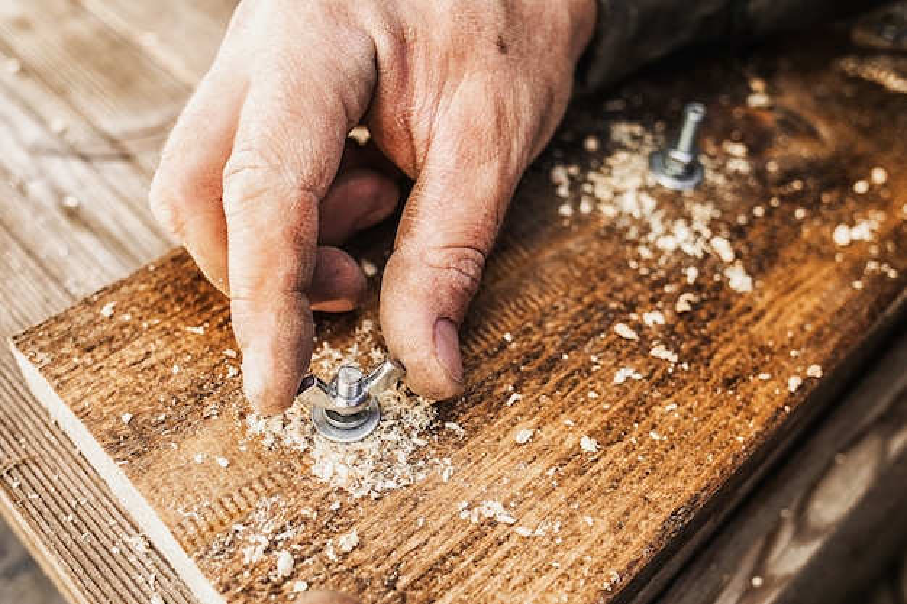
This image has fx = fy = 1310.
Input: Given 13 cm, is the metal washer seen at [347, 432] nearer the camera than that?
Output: no
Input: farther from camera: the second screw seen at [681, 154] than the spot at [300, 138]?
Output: yes
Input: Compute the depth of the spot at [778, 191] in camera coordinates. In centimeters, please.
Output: around 39.0 cm
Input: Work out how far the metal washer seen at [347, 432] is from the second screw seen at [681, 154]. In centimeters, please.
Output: around 14.1 cm
